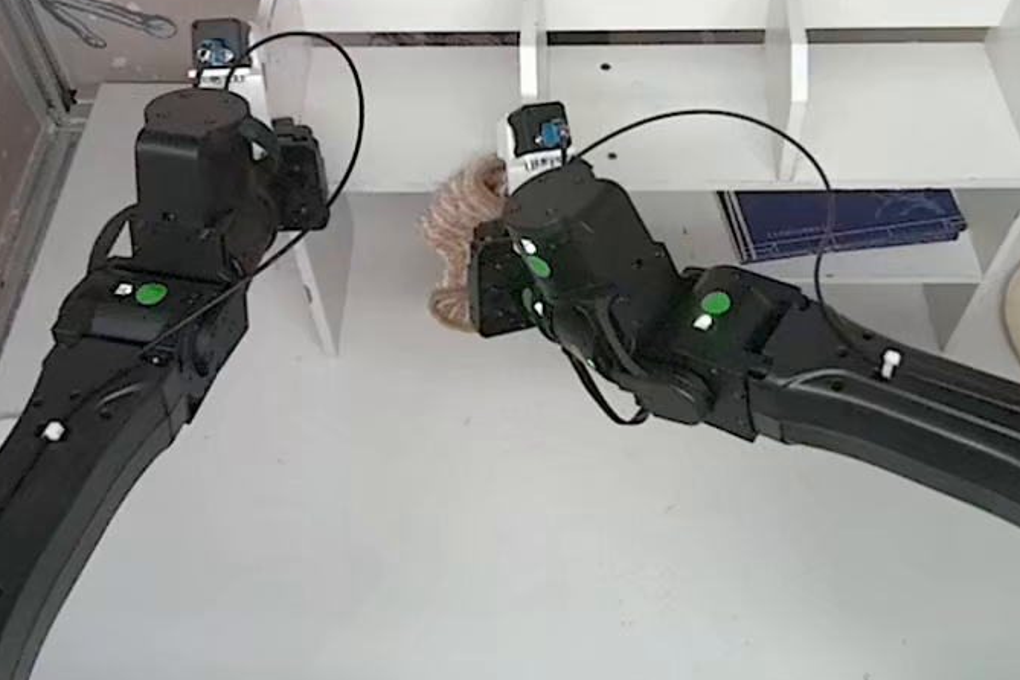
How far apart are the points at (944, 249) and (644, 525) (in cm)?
34.2
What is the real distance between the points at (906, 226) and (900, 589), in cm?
29.1
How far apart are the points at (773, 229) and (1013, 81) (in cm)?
21.9
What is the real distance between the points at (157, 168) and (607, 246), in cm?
24.2
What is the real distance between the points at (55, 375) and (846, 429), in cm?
38.4
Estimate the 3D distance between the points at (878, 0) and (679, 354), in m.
0.426
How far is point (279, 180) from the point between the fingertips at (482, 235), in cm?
16.1
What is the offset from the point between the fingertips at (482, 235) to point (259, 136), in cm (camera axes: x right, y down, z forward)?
-11.6, -6.6, -18.9
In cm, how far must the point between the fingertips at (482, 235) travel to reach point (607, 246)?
23.4
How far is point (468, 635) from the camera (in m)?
0.852
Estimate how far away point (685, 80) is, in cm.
89.6
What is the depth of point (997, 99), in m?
0.880
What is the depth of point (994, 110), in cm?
87.2
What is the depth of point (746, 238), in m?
0.924
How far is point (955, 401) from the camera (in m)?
0.515
